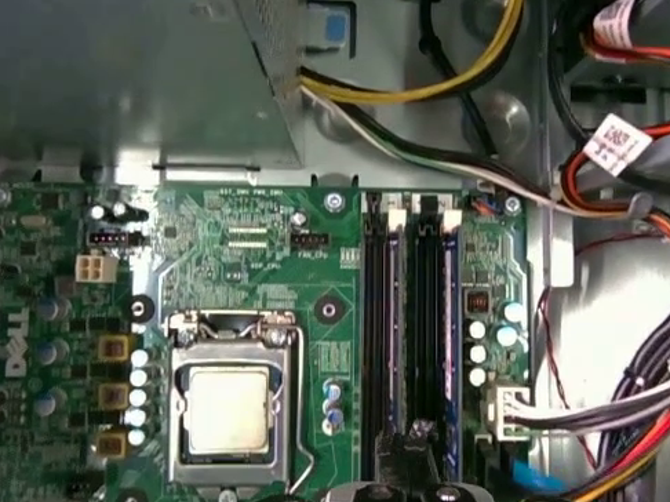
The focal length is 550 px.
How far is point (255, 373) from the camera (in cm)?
21.0
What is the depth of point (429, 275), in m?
0.21
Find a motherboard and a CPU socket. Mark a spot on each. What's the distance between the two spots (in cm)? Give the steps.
Motherboard: pixel (159, 357), depth ≈ 21.2 cm
CPU socket: pixel (236, 359), depth ≈ 21.0 cm
Offset across the image ≈ 3.1 cm
Depth offset = 21.2 - 21.0 = 0.2 cm
Distance = sqrt(offset across the image^2 + depth offset^2) = sqrt(3.1^2 + 0.2^2) = 3.1 cm
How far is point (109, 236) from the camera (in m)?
0.21
